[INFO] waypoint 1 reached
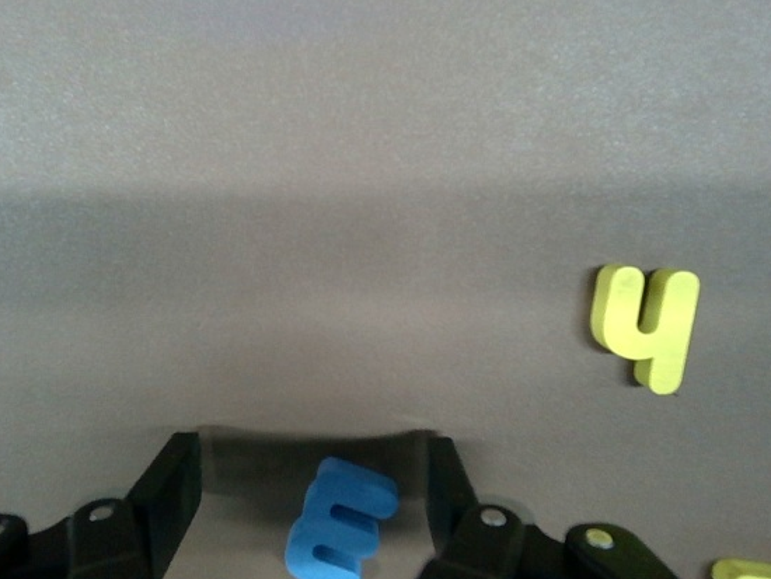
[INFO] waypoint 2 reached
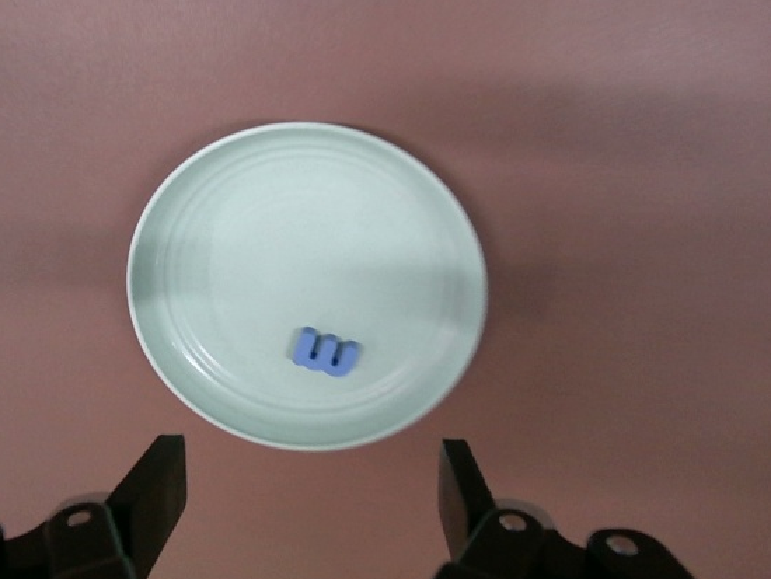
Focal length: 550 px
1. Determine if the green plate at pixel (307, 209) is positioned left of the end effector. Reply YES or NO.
YES
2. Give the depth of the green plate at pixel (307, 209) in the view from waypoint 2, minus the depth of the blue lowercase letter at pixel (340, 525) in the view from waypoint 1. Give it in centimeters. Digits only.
15.9
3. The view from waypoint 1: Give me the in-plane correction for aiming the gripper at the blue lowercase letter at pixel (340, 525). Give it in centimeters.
right by 0.9, down by 0.7
